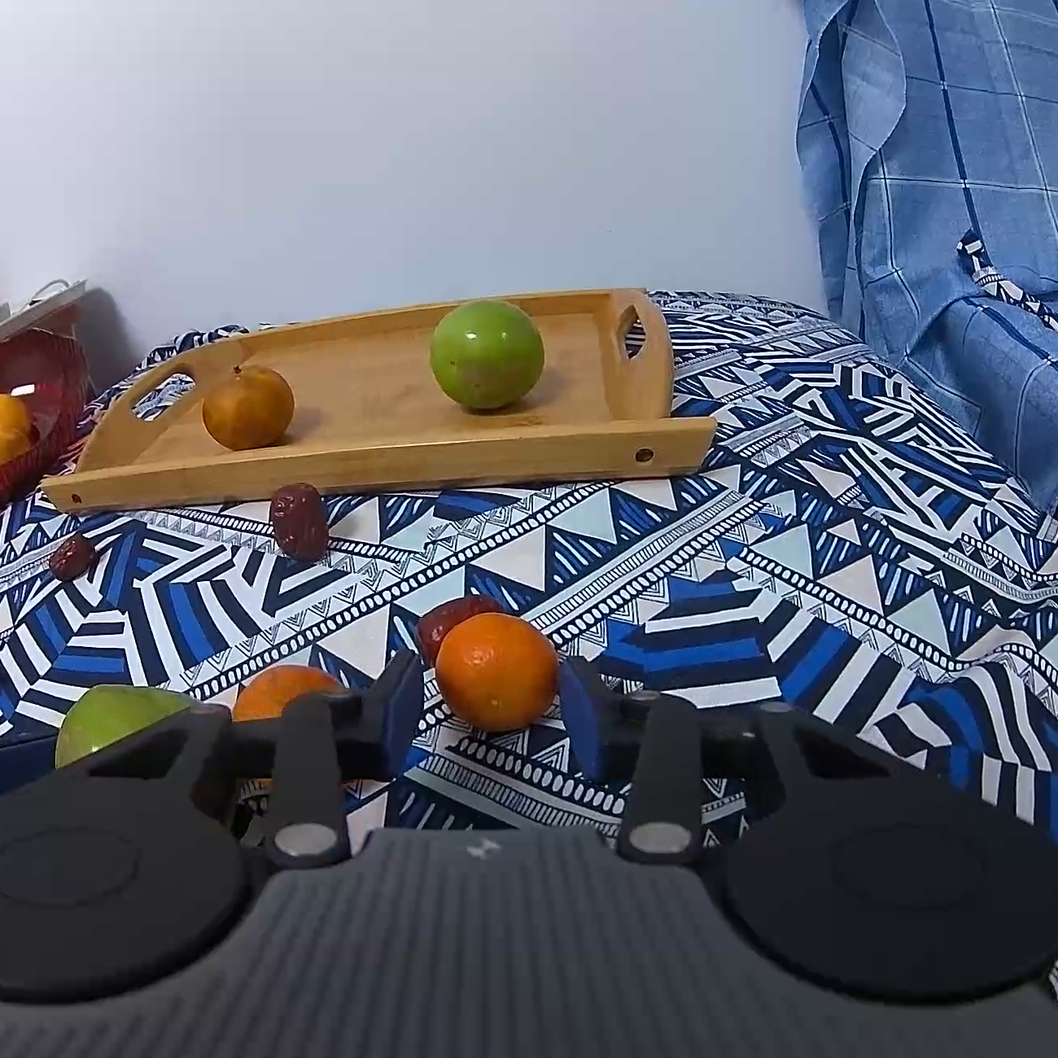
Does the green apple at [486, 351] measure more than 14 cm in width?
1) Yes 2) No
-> 2
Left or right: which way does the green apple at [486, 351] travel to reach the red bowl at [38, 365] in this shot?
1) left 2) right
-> 1
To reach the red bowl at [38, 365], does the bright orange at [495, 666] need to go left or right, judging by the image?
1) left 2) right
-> 1
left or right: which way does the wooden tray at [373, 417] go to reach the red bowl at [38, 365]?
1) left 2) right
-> 1
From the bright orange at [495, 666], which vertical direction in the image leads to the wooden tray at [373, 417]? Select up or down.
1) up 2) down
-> 1
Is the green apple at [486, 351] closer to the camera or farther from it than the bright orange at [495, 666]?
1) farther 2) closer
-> 1
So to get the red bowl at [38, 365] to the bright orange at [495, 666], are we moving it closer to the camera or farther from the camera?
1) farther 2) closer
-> 2
